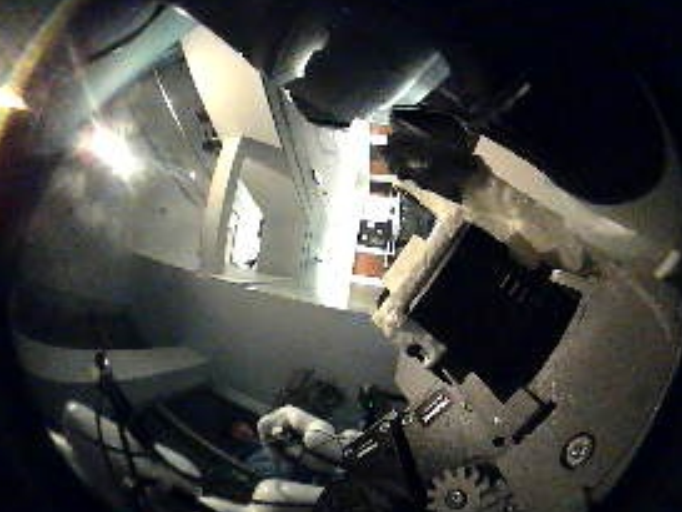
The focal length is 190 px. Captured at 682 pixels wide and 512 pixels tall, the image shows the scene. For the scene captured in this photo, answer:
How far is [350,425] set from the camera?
2.105 m

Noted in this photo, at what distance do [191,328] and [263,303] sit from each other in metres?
1.672

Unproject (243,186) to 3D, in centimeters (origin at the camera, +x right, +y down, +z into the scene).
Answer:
(-230.6, -166.2, 406.3)

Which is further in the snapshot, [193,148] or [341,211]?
[341,211]

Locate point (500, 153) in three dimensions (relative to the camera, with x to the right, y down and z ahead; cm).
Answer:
(38.6, -25.6, 33.2)

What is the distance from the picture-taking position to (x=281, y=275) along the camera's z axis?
4.341 meters

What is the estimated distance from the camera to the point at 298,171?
369.9cm

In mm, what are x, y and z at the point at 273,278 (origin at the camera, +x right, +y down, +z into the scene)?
(-1460, 480, 3960)

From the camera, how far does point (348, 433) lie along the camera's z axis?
21.09 inches

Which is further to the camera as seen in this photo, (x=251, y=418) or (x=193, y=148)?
(x=193, y=148)

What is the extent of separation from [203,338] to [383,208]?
554.2 centimetres

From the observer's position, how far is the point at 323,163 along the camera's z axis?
15.409 feet

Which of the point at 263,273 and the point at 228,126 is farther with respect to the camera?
the point at 263,273

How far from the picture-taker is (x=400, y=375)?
1.062m

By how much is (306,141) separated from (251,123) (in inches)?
54.23

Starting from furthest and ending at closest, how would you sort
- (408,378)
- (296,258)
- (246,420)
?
(296,258), (246,420), (408,378)

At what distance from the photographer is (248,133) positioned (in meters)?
2.833

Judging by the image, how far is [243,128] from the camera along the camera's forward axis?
2.718 meters

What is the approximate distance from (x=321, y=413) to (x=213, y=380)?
2.016 metres

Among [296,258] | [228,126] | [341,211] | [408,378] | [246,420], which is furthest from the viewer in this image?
[341,211]

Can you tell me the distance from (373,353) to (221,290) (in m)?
2.408

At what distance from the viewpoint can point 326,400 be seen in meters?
2.103

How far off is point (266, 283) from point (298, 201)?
1.928 meters
